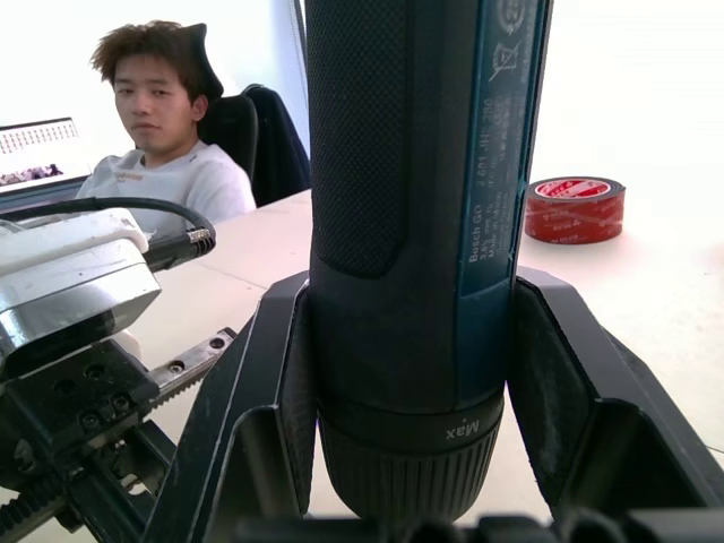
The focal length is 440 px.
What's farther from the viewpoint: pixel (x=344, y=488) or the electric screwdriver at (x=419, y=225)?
Pixel (x=344, y=488)
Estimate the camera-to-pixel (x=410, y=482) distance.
8.2 centimeters
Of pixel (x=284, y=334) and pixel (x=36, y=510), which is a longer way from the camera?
Pixel (x=36, y=510)
